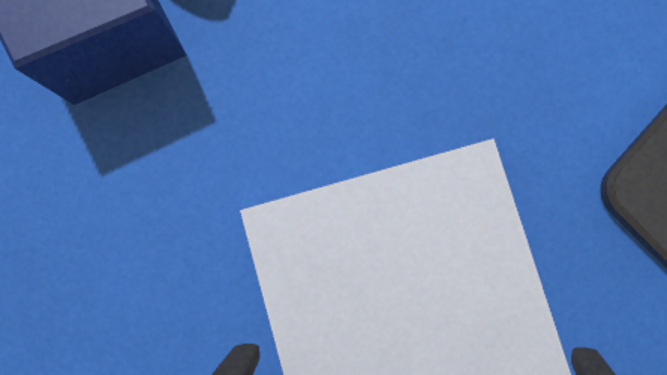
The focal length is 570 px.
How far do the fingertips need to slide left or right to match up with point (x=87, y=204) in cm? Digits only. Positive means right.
-10.3

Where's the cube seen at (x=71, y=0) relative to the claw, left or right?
left

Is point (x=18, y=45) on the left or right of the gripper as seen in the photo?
left

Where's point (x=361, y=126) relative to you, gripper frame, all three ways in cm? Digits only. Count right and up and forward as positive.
-1.9, 5.1, 5.8

